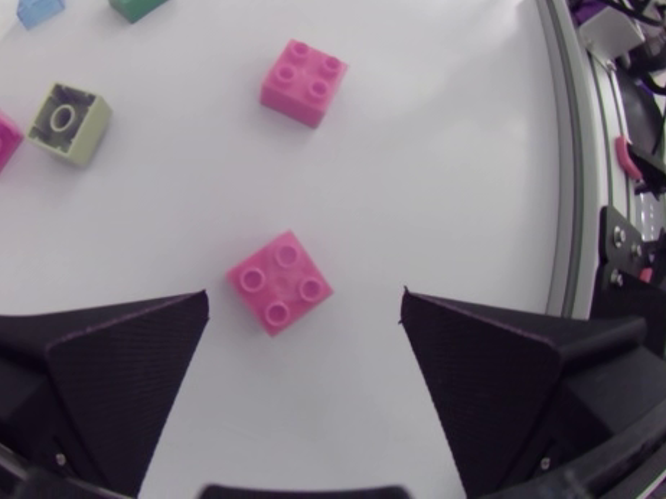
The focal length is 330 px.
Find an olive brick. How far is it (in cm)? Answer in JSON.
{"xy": [69, 121], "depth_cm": 11.4}
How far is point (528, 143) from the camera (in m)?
0.19
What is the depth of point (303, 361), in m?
0.14
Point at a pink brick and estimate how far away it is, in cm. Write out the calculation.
Location: (281, 280)
Edge pixels: (246, 306), (311, 260)
Size in pixels = sqrt((311 - 246)^2 + (306 - 260)^2) = 80 px
Actual size ≈ 3.1 cm
Distance from the camera = focal length * actual size / size in pixels = 330 * 3.1 / 80 = 12.8 cm
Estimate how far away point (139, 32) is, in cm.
14.7
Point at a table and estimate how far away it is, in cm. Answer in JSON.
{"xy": [462, 152], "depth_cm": 17.3}
